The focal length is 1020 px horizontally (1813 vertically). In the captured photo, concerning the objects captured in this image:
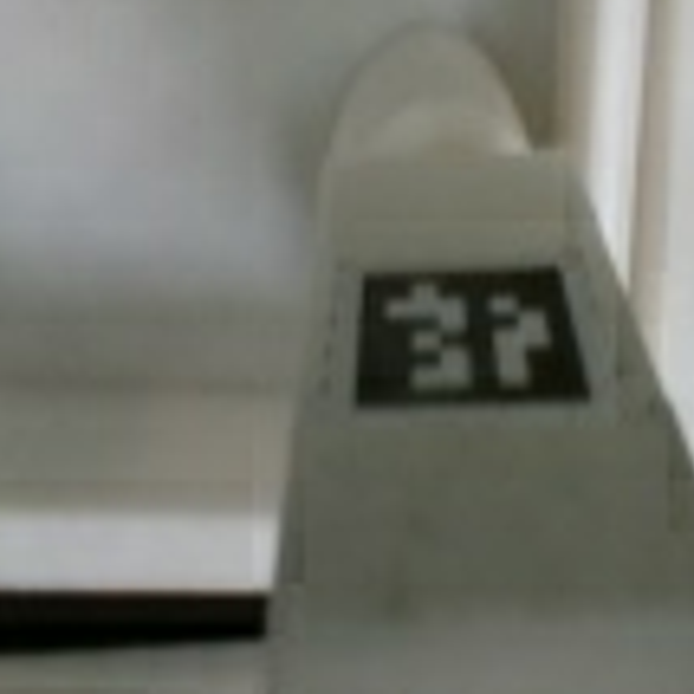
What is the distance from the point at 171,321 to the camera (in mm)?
169

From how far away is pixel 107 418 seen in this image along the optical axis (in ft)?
0.55

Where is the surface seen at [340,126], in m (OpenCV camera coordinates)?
(-0.001, -0.019, 0.158)

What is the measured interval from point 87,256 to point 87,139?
1.1cm

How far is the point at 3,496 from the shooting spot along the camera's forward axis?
0.15 m

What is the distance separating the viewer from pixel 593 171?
13.7 cm

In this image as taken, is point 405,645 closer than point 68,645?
Yes

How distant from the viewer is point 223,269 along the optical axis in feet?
0.55

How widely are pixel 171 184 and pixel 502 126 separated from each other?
0.184 feet

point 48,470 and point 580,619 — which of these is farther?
point 48,470

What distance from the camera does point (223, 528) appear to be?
0.489ft

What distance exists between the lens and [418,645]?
0.220ft

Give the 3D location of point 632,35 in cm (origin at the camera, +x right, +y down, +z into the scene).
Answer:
(3.7, -2.3, 13.1)

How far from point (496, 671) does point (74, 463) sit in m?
0.10

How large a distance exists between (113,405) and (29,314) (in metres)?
0.02

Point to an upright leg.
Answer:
[476,522]

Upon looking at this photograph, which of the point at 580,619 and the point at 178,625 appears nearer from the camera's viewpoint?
the point at 580,619

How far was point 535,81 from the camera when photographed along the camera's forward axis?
159 millimetres
